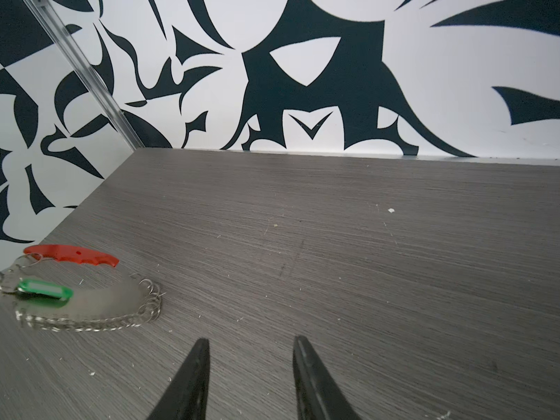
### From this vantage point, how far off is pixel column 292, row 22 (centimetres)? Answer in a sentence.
Pixel column 292, row 22 sits 36.6 cm from the camera.

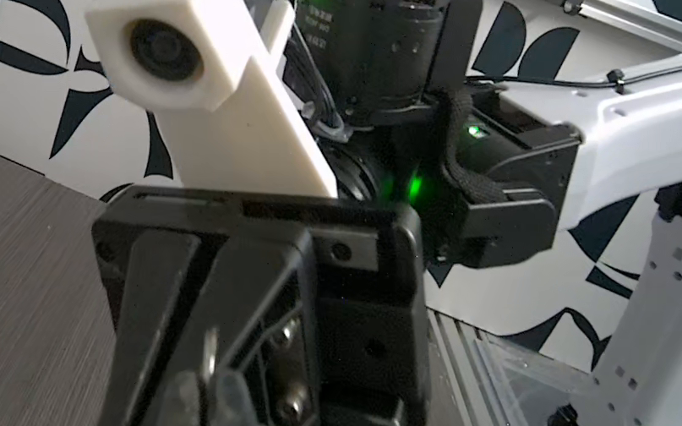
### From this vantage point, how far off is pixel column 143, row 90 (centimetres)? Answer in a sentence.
Pixel column 143, row 90 sits 13.1 cm from the camera.

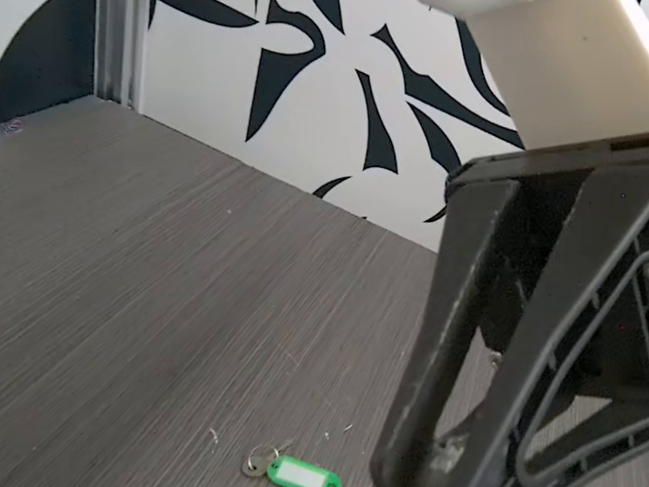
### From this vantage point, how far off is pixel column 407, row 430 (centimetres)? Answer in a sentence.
Pixel column 407, row 430 sits 11.6 cm from the camera.

